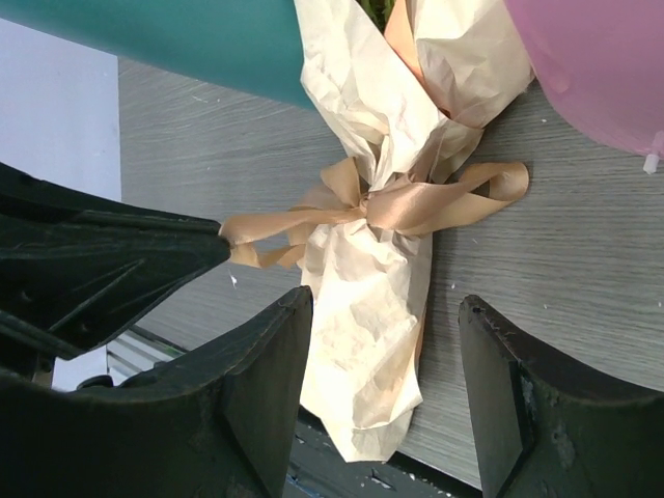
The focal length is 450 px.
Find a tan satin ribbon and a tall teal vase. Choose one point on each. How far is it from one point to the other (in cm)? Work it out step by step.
Tan satin ribbon: at (416, 208), depth ≈ 21.5 cm
Tall teal vase: at (226, 42), depth ≈ 24.9 cm
Difference across the image ≈ 14.2 cm
Depth difference = 24.9 − 21.5 = 3.4 cm
Total distance = √(difference across the image² + depth difference²) = √(14.2² + 3.4²) = 14.6 cm
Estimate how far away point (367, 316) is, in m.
0.259
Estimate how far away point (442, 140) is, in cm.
21.3
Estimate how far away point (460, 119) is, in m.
0.220
